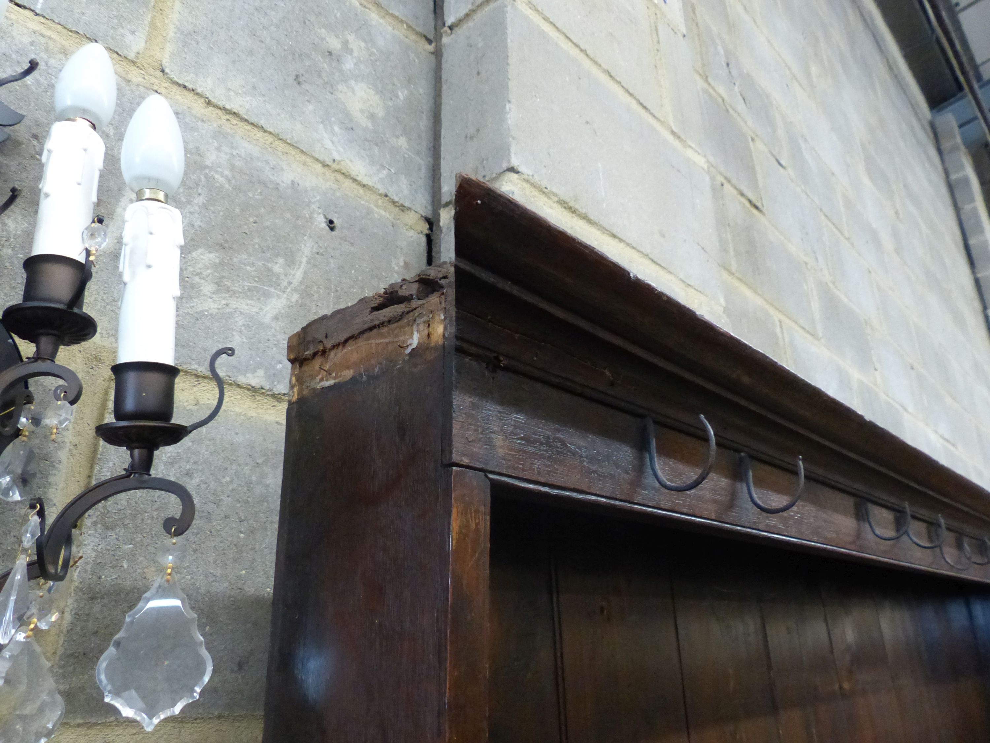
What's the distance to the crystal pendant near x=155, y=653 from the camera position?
around 53.0 centimeters
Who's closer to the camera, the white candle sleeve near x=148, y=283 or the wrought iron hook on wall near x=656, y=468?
the white candle sleeve
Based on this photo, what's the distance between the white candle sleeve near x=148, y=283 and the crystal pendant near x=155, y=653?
around 19.4 centimeters
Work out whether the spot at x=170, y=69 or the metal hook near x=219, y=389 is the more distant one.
the spot at x=170, y=69
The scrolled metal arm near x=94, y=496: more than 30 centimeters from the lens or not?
yes
